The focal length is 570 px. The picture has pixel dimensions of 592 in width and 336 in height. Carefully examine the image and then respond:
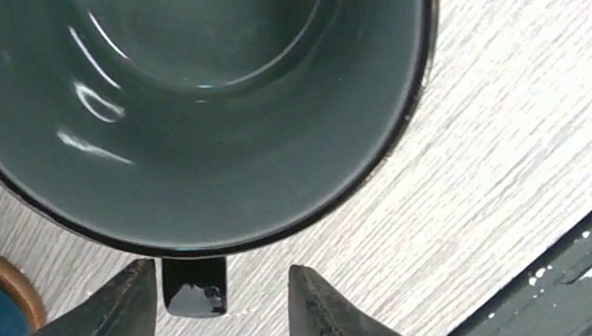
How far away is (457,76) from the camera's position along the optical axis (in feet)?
0.683

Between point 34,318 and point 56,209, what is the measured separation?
0.154m

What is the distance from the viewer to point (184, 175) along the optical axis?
0.425 ft

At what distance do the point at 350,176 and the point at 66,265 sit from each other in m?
0.165

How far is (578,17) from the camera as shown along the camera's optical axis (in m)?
0.202

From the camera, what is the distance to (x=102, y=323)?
0.302ft

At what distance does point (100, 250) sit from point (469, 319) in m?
0.168

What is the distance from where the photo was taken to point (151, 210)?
12.0cm

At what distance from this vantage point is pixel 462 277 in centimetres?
25.1

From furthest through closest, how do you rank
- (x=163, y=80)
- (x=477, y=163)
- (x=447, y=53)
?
1. (x=477, y=163)
2. (x=447, y=53)
3. (x=163, y=80)

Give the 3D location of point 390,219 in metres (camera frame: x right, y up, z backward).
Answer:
(0.037, -0.021, -0.234)

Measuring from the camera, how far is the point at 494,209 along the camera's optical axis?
0.236 m

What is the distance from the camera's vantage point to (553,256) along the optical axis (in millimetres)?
249

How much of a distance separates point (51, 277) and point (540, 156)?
204mm

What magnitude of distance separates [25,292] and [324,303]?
0.175 m

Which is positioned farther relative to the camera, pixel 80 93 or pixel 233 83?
pixel 233 83

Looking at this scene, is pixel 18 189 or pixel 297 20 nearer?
pixel 18 189

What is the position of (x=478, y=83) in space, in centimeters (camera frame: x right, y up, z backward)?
(6.3, 2.9, -21.0)

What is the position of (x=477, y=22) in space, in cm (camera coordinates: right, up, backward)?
(6.0, 4.8, -20.0)

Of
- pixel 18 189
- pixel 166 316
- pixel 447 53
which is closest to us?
pixel 18 189

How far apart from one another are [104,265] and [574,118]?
19.3 cm

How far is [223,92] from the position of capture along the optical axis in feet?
0.506

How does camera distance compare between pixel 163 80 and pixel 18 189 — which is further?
pixel 163 80
